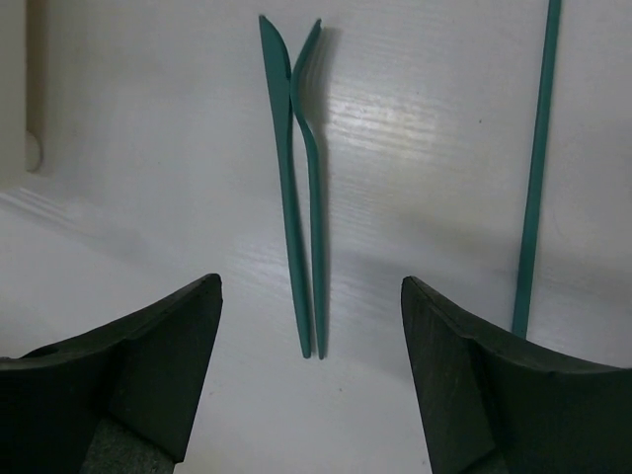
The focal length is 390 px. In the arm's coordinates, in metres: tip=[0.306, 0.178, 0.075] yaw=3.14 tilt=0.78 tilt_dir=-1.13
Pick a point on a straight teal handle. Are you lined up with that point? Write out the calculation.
Straight teal handle: at (540, 135)
Going straight down, the gripper lands at: (361, 250)
Error right in the picture: about 0.080 m
Error up in the picture: about 0.057 m
Picture right, in the arm's axes = (cos(yaw), sin(yaw)) = (cos(3.14), sin(3.14)) = (-1.000, 0.002)
Picture up, in the arm's axes = (-sin(yaw), cos(yaw)) = (-0.002, -1.000)
Move = error right * picture right + error up * picture up = 0.080 * (-1.000, 0.002) + 0.057 * (-0.002, -1.000) = (-0.080, -0.057) m
Target = tip + move = (0.306, 0.178) + (-0.080, -0.057) = (0.226, 0.121) m
Distance to move = sqrt((-0.080)^2 + (-0.057)^2) = 0.098 m
Lined up (within 0.02 m)? 0.098 >= 0.02, so no
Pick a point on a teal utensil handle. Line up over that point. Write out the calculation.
Teal utensil handle: at (317, 219)
Going straight down, the gripper lands at: (361, 250)
Error right in the picture: about -0.023 m
Error up in the picture: about 0.015 m
Picture right, in the arm's axes = (cos(yaw), sin(yaw)) = (cos(3.14), sin(3.14)) = (-1.000, 0.002)
Picture up, in the arm's axes = (-sin(yaw), cos(yaw)) = (-0.002, -1.000)
Move = error right * picture right + error up * picture up = -0.023 * (-1.000, 0.002) + 0.015 * (-0.002, -1.000) = (0.023, -0.015) m
Target = tip + move = (0.306, 0.178) + (0.023, -0.015) = (0.329, 0.163) m
Distance to move = sqrt(0.023^2 + (-0.015)^2) = 0.027 m
Lined up before the move (within 0.02 m)? 0.027 >= 0.02, so no
